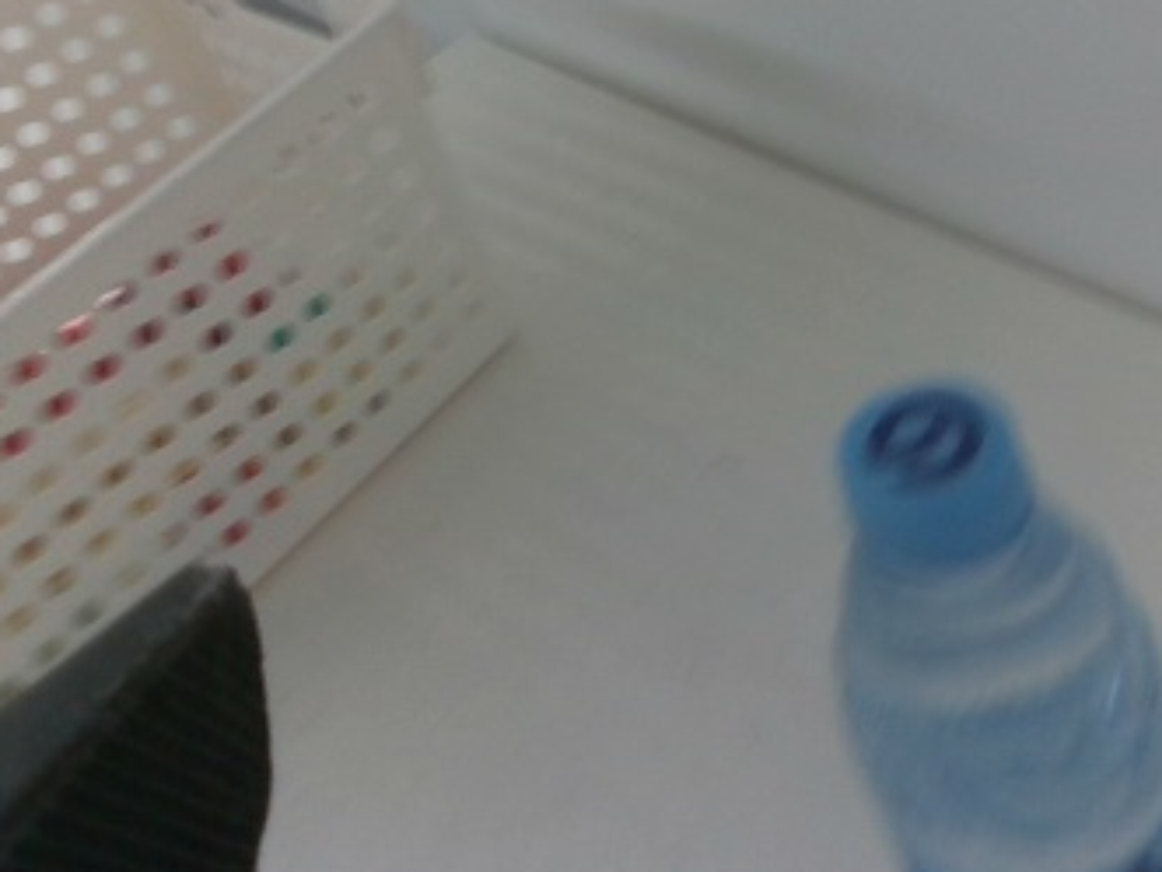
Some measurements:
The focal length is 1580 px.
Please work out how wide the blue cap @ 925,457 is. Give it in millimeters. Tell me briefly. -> To grasp the blue cap @ 925,457, the gripper must open about 32 millimeters.
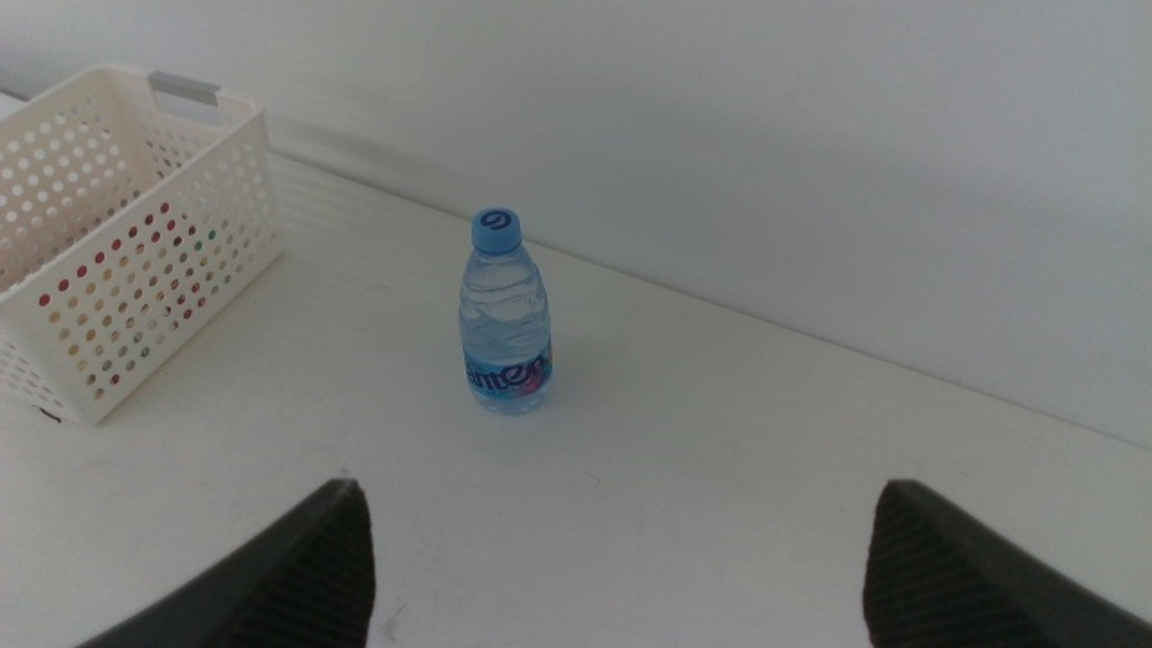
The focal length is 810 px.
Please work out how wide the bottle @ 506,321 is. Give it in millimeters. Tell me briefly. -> To grasp the bottle @ 506,321, the gripper must open about 61 millimeters.
